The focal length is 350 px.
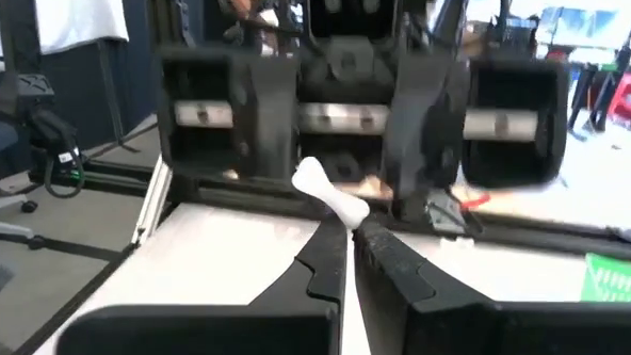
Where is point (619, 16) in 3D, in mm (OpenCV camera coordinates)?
(3006, -1587, 3312)

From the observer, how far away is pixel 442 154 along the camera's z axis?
5.53 inches

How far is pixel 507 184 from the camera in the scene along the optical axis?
15.4 cm

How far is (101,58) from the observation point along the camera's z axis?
2463mm

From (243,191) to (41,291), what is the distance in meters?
0.289

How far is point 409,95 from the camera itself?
0.130 m

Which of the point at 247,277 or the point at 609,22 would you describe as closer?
the point at 247,277

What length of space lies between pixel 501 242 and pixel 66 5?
2768 mm

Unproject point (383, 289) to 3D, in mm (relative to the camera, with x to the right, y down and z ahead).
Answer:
(15, 24, 74)

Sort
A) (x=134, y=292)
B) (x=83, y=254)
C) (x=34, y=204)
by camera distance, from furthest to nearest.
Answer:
1. (x=34, y=204)
2. (x=83, y=254)
3. (x=134, y=292)

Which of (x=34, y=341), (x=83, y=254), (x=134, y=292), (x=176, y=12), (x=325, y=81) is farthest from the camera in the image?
(x=83, y=254)

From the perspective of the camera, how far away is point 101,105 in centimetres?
255.8

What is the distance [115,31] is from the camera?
2480mm

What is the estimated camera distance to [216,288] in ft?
1.333

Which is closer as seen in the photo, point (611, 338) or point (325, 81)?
point (611, 338)

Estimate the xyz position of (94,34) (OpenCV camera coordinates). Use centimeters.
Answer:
(-150.8, -97.4, 236.9)

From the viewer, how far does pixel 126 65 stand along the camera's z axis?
263.0cm

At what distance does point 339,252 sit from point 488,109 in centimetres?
11.2

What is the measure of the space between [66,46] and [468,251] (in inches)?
106.97

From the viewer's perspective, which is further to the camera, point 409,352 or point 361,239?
point 361,239

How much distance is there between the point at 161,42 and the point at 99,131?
256.3cm

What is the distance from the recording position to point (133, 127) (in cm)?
283.2

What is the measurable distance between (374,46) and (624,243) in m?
0.580
